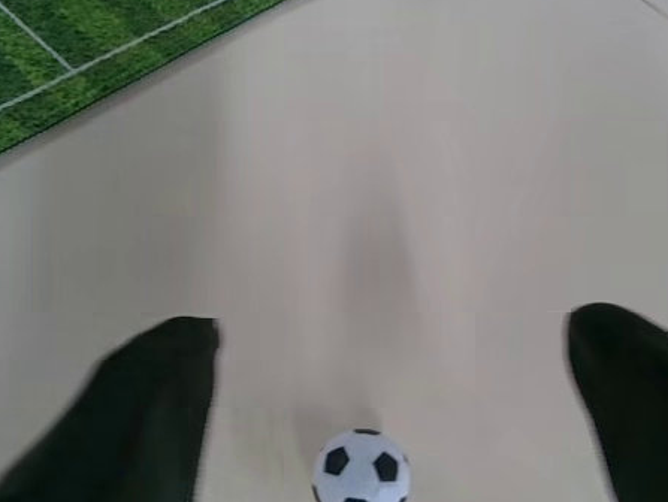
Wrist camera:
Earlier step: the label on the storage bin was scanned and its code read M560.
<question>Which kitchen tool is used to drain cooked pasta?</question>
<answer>A colander</answer>
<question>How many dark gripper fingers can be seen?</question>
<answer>There are two dark gripper fingers in view.</answer>
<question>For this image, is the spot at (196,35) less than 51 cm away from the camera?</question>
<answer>yes</answer>
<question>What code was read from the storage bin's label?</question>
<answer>The code on the storage bin's label was M560.</answer>
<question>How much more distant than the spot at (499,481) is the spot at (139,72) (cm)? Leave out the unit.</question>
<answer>6.4</answer>
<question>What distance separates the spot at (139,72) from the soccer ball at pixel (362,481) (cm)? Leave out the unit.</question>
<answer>16.0</answer>
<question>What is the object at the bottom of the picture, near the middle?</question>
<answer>It is a small toy soccer ball.</answer>
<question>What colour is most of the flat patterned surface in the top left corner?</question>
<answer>Green</answer>
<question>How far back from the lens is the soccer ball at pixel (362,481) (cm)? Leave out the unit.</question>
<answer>13.3</answer>
